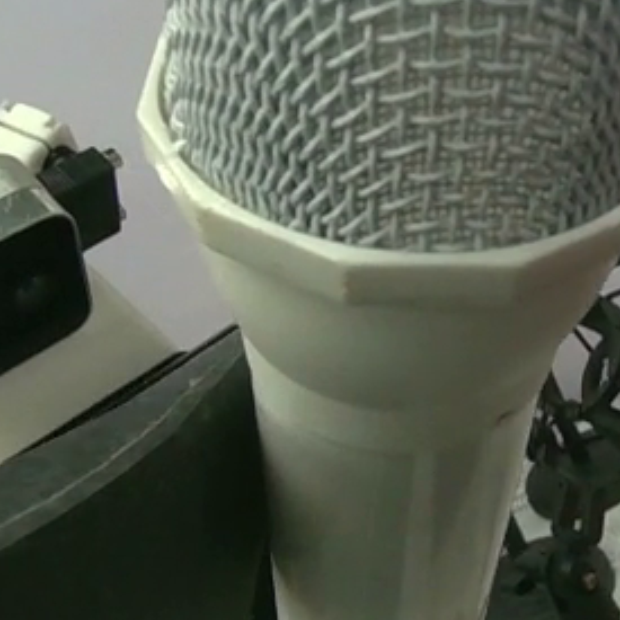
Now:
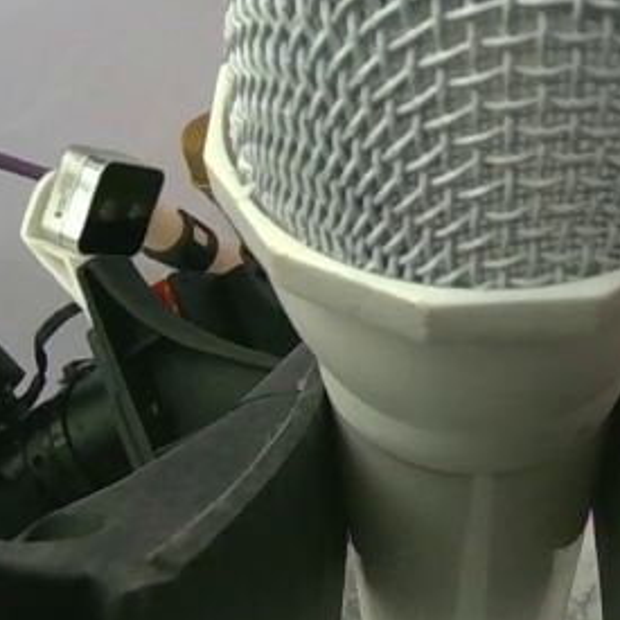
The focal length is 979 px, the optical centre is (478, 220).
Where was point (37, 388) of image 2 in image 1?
hidden
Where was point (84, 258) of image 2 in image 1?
moved
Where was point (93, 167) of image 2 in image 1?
moved
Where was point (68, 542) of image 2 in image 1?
on the gripper
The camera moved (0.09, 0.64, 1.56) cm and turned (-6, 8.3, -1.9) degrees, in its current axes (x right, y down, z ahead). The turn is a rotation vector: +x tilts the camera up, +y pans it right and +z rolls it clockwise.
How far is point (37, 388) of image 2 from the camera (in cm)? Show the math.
Match in image 1: hidden, so can't triangulate
Estimated depth ≈ 42.3 cm
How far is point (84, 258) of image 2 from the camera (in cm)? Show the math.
Match in image 1: it moved, so can't triangulate
Estimated depth ≈ 35.8 cm
